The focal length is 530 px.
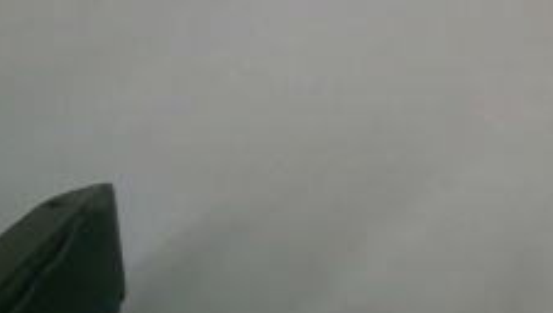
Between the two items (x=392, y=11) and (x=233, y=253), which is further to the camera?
(x=392, y=11)

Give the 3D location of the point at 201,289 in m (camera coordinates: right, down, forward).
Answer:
(-0.018, 0.032, 0.129)

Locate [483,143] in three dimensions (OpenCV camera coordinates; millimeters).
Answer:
(62, -4, 156)

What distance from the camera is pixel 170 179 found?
13.6 centimetres

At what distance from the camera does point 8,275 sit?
6.8 centimetres

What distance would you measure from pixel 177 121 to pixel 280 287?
0.051 metres

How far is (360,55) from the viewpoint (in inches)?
6.24

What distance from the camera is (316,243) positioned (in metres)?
0.137

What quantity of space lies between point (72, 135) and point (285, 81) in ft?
0.191

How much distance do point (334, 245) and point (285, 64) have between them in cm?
5.3

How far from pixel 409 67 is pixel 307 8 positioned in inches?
1.40

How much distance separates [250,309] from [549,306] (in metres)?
0.083

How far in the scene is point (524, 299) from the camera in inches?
5.60

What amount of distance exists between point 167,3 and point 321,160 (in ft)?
0.204

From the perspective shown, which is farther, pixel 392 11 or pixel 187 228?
pixel 392 11

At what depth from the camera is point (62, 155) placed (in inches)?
5.27

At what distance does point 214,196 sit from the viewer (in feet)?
0.449

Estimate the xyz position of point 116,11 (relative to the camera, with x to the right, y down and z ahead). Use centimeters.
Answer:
(-4.4, -4.0, 14.9)

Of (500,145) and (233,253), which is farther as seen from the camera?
(500,145)

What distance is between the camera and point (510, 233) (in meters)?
0.148

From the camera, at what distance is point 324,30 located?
0.159 metres
